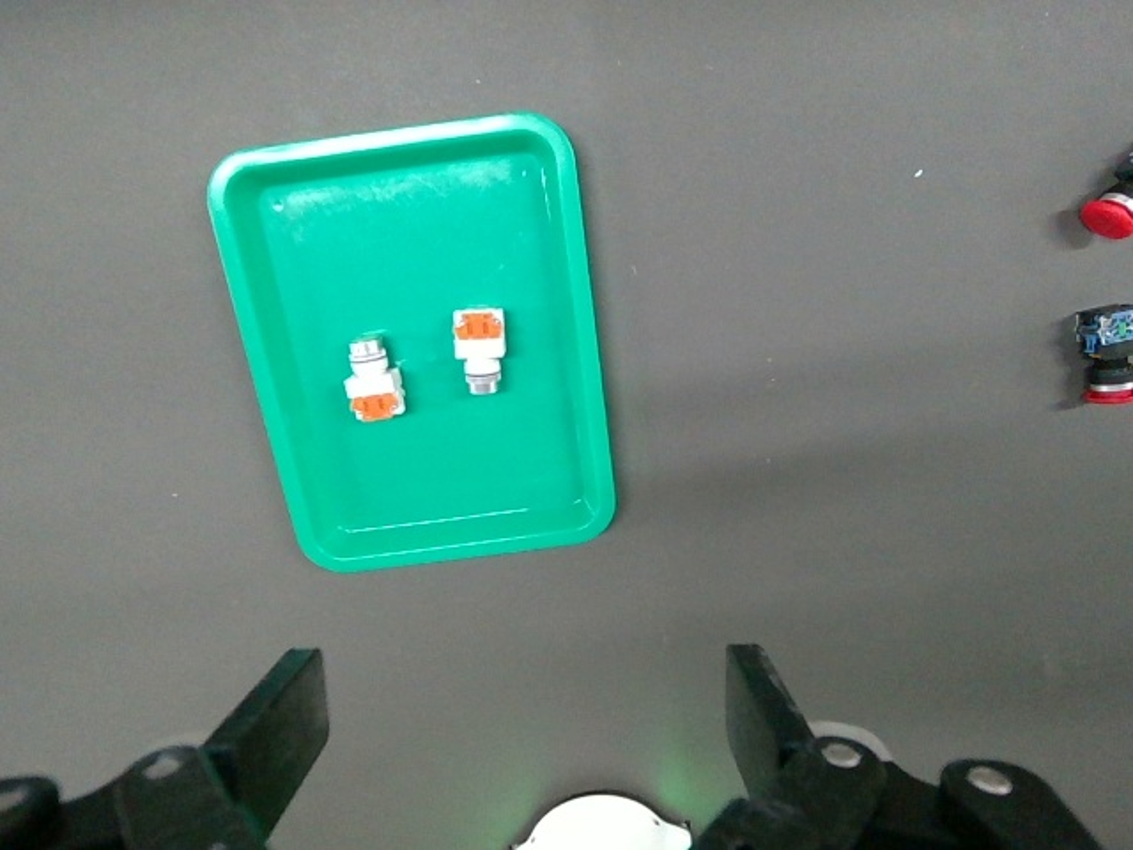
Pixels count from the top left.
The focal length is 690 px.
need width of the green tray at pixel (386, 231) 0.263 m
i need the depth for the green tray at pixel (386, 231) 0.521 m
